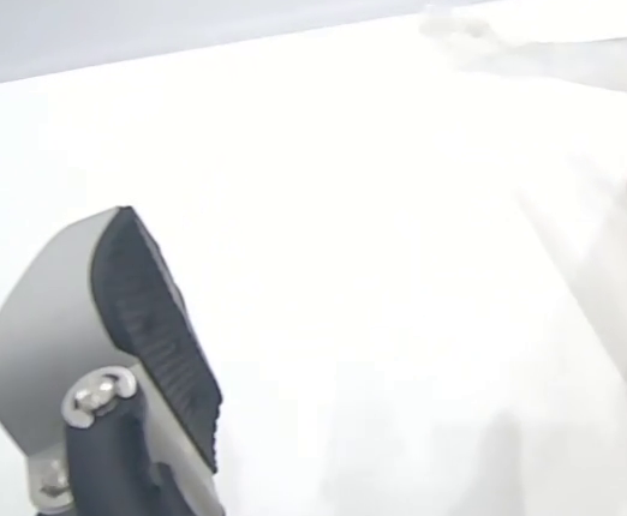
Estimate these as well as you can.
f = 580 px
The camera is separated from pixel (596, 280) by 24.8 centimeters.
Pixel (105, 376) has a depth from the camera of 9.0 centimeters.
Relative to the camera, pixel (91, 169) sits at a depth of 32.3 centimeters.
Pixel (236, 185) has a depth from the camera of 30.6 centimeters.
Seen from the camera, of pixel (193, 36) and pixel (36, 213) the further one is pixel (193, 36).
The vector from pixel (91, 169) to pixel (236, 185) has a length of 7.9 centimeters.
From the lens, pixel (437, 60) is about 34.4 centimeters away.
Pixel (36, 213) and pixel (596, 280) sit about 27.5 centimeters from each other.
